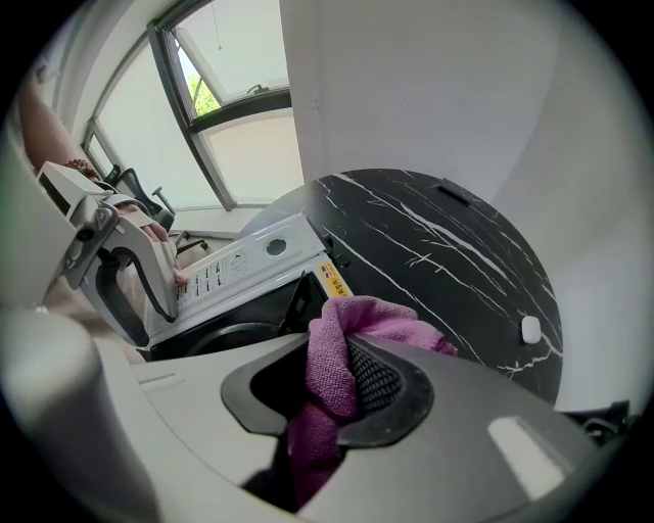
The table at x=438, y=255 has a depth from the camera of 24.3 cm.
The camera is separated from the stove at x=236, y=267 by 15.1 cm.
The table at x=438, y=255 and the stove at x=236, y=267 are 31.0 cm apart.
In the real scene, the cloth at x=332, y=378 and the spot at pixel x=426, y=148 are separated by 78.6 cm, point to point.
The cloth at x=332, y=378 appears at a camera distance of 7.7 cm.
